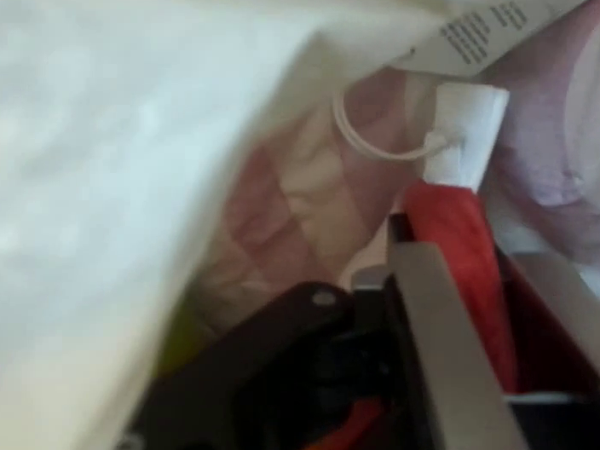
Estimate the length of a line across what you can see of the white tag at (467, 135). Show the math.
True span ~ 1.7 cm
Endpoints: (433, 128), (494, 142)
Span in the image = sqrt((494 - 433)**2 + (142 - 128)**2) = 63 px
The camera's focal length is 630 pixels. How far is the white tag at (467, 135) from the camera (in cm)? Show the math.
Distance from the camera = focal length * true span / span in the image = 630 * 1.7 / 63 = 17.0 cm
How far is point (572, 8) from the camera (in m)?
0.16
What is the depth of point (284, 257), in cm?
20.0
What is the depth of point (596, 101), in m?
0.17
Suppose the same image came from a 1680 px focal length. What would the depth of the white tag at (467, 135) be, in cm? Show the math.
Distance from the camera = focal length * true span / span in the image = 1680 * 1.7 / 63 = 45.3 cm
